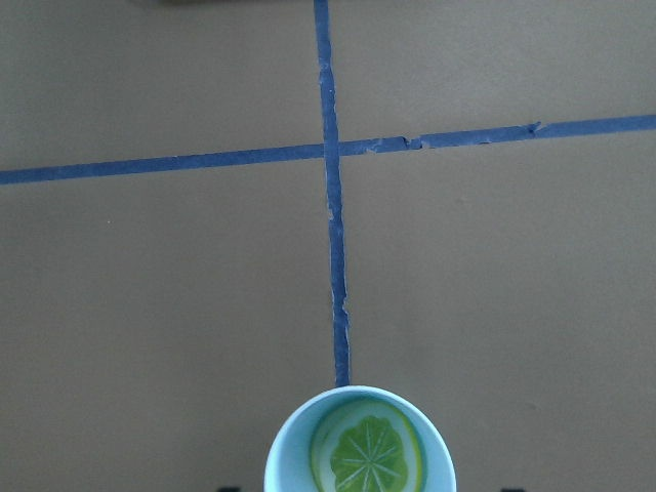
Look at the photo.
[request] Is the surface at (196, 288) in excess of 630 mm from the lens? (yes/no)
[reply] No.
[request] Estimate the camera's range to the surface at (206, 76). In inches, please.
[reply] Approximately 13.0 in.
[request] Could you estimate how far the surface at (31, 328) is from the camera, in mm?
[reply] Approximately 306 mm.
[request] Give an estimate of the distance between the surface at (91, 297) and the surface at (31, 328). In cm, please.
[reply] Approximately 4.4 cm.
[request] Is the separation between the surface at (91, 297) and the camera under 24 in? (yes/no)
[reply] Yes.
